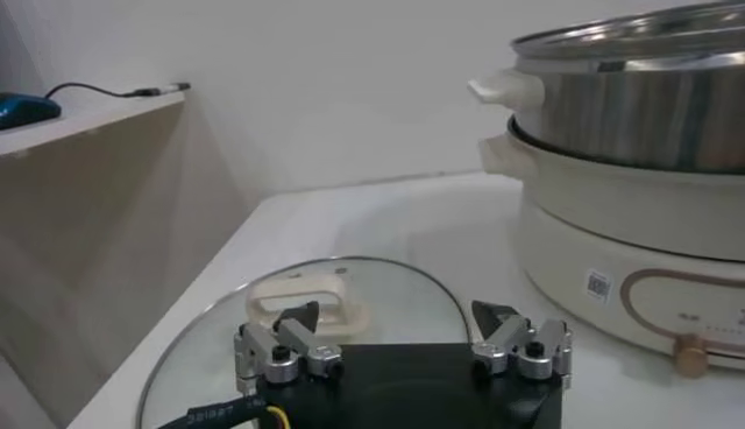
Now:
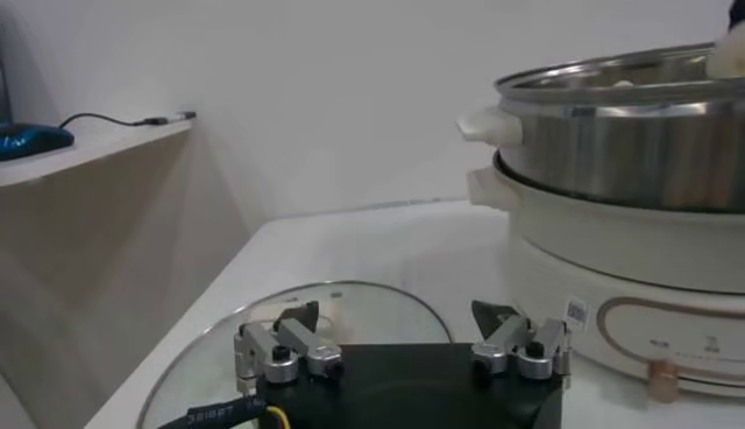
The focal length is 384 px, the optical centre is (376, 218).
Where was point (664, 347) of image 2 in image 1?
[693, 321]
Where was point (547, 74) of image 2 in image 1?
[567, 34]
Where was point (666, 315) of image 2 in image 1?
[697, 287]
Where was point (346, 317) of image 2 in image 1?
[353, 294]
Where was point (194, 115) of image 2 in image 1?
[189, 87]
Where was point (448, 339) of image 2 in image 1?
[459, 315]
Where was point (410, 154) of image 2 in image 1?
[414, 126]
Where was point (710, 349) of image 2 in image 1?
[742, 322]
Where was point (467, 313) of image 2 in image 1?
[477, 287]
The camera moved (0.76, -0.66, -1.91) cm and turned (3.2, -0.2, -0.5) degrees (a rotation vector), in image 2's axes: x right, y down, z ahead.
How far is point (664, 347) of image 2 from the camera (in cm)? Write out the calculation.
Match in image 1: (693, 321)
Lens distortion: small
Without the rotation = (693, 321) rotated by (-3.2, 0.2, 0.5) degrees = (700, 348)
Shift in x = 700 - 664 = 36 px
Pixels from centre = 700 - 376 = 324 px
Depth = (focal length · move right - pixels from centre · move ahead) / shift = (384 · 0.76 - 324 · (-1.91)) / 36 = (291.84 - (-618.84)) / 36 = 910.68 / 36 = 25.3 cm
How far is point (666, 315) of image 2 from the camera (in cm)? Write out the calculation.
Match in image 1: (697, 287)
Lens distortion: small
Without the rotation = (697, 287) rotated by (-3.2, 0.2, 0.5) degrees = (702, 312)
Shift in x = 702 - 666 = 36 px
Pixels from centre = 702 - 376 = 326 px
Depth = (focal length · move right - pixels from centre · move ahead) / shift = (384 · 0.76 - 326 · (-1.91)) / 36 = (291.84 - (-622.66)) / 36 = 914.5 / 36 = 25.4 cm
